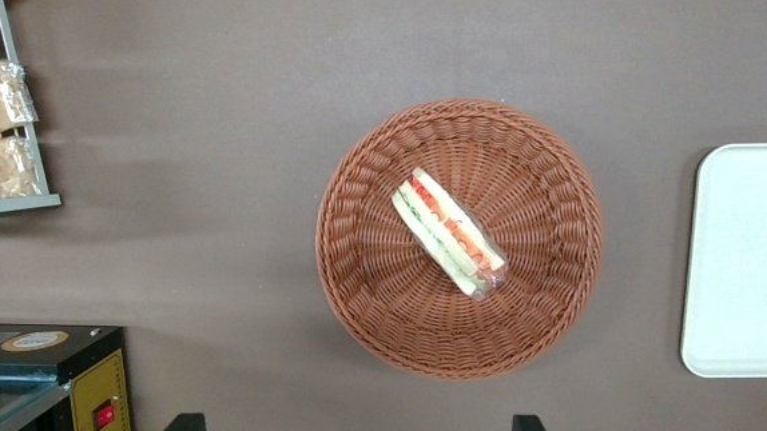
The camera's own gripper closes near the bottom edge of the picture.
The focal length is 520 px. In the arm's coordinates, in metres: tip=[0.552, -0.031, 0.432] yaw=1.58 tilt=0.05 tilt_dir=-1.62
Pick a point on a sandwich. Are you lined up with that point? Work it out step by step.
Sandwich: at (449, 234)
Going straight down, the gripper lands at: (407, 242)
Offset right in the image: about 0.042 m
Offset up in the image: about 0.019 m
Image right, in the arm's axes = (cos(yaw), sin(yaw)) = (cos(1.58), sin(1.58)) = (-0.009, 1.000)
Image up, in the arm's axes = (-sin(yaw), cos(yaw)) = (-1.000, -0.009)
Move = offset right * image right + offset up * image up = 0.042 * (-0.009, 1.000) + 0.019 * (-1.000, -0.009) = (-0.019, 0.042) m
New position = tip + move = (0.552, -0.031) + (-0.019, 0.042) = (0.533, 0.011) m
Length of the move = sqrt((-0.019)^2 + 0.042^2) = 0.046 m
Lined up (within 0.02 m)? 0.046 >= 0.02, so no
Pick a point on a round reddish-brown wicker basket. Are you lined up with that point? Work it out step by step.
Round reddish-brown wicker basket: at (358, 310)
Going straight down, the gripper lands at: (407, 242)
Offset right in the image: about -0.053 m
Offset up in the image: about -0.071 m
Image right, in the arm's axes = (cos(yaw), sin(yaw)) = (cos(1.58), sin(1.58)) = (-0.009, 1.000)
Image up, in the arm's axes = (-sin(yaw), cos(yaw)) = (-1.000, -0.009)
Move = offset right * image right + offset up * image up = -0.053 * (-0.009, 1.000) + (-0.071) * (-1.000, -0.009) = (0.071, -0.052) m
New position = tip + move = (0.552, -0.031) + (0.071, -0.052) = (0.623, -0.083) m
Length of the move = sqrt(0.071^2 + (-0.052)^2) = 0.088 m
Lined up (within 0.02 m)? 0.088 >= 0.02, so no
